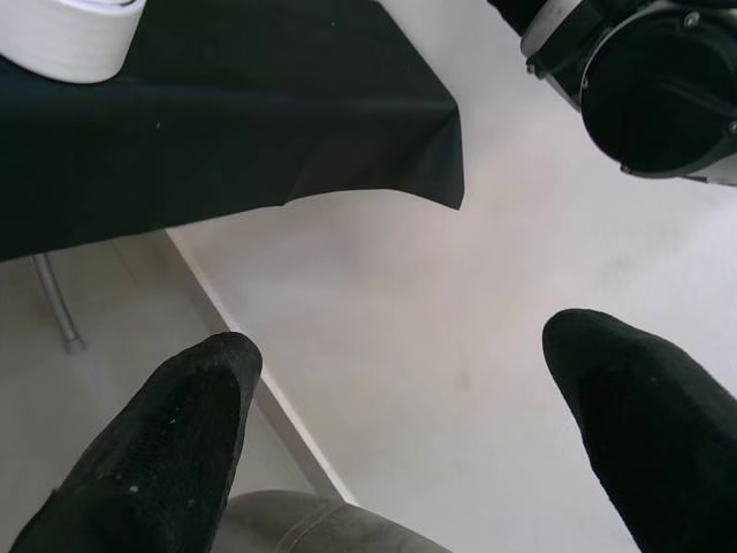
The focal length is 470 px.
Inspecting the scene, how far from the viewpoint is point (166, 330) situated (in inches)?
34.62

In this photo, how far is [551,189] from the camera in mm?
502

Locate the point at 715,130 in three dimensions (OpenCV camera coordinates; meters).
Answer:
(0.125, -0.052, 0.169)

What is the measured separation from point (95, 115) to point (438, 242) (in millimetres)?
439

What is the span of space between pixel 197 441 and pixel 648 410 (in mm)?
68

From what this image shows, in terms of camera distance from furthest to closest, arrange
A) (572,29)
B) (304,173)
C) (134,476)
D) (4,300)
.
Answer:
(4,300) → (304,173) → (572,29) → (134,476)

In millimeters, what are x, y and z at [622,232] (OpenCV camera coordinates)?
(254, -44, 475)

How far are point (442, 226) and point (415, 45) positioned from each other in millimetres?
212

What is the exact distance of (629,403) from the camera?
74 mm

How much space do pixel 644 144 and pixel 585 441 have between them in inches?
5.81

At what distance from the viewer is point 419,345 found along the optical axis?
2.180ft

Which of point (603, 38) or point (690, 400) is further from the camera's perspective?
point (603, 38)

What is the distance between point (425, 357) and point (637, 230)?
318 mm

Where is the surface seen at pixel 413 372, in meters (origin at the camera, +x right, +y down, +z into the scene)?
(0.061, 0.142, 0.686)

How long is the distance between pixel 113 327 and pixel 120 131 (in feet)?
2.349

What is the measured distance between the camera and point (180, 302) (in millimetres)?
916

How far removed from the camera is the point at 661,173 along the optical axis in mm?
188

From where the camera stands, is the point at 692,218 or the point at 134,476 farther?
the point at 692,218

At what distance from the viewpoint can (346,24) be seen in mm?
441

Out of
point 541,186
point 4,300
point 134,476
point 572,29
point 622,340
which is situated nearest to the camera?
point 134,476

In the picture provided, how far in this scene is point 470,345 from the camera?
61.4cm

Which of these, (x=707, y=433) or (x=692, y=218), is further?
(x=692, y=218)

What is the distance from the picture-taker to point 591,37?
217mm
